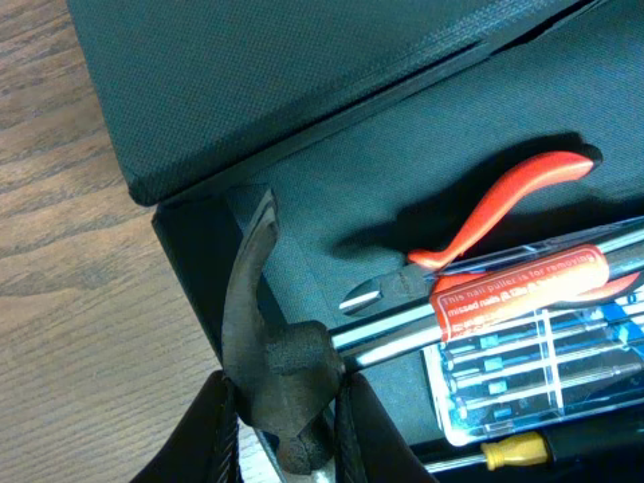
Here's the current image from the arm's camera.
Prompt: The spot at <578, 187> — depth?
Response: approximately 176 mm

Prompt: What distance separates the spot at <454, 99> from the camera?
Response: approximately 167 mm

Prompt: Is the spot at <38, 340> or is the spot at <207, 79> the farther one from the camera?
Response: the spot at <38, 340>

